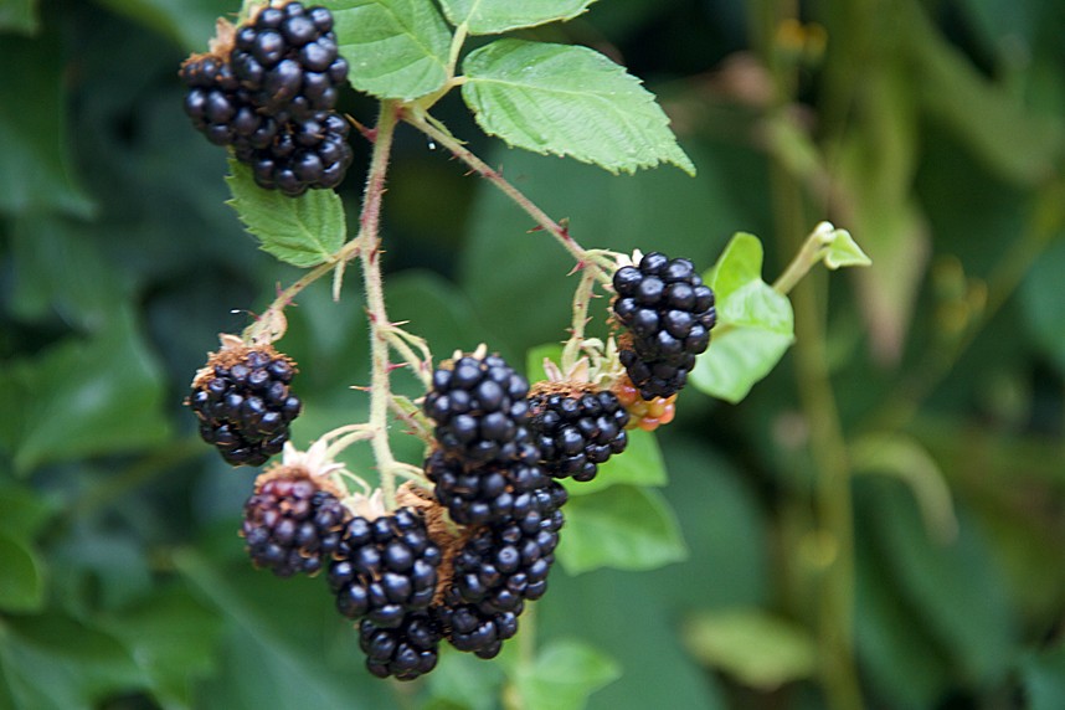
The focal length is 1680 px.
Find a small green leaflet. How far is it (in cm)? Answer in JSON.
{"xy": [569, 104], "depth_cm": 27.1}
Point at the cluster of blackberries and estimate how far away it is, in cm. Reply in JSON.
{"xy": [489, 499], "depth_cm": 24.5}
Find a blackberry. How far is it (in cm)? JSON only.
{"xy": [662, 322], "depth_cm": 25.9}
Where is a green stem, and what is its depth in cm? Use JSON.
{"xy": [379, 298], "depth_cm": 25.9}
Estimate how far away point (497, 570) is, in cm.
25.1
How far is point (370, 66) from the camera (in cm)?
26.6
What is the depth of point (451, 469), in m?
0.246
